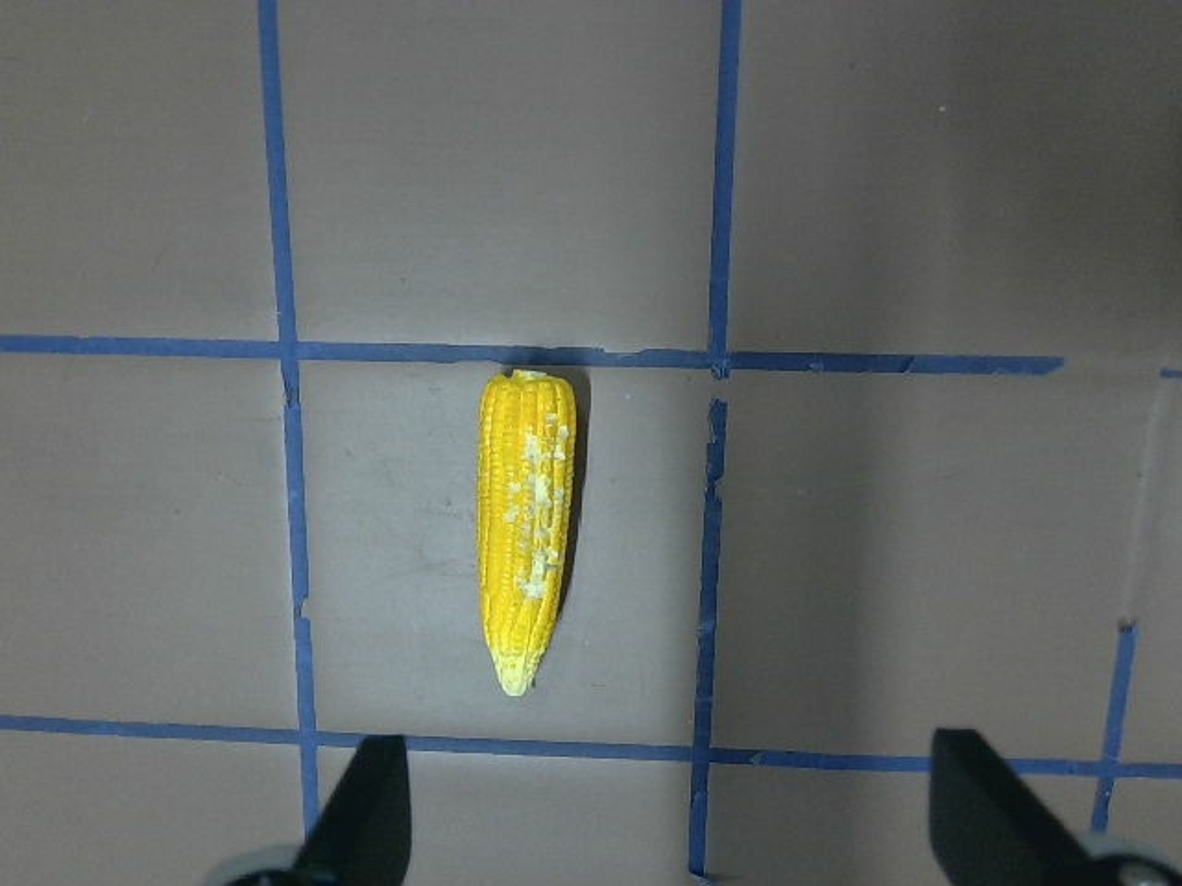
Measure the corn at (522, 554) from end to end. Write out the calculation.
Real span ≈ 18.2 cm
Edges: (516, 695), (530, 372)
Span in the image = √((530 − 516)² + (695 − 372)²) = 323 px
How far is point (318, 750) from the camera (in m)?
0.53
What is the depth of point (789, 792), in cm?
51.9
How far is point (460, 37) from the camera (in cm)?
44.1
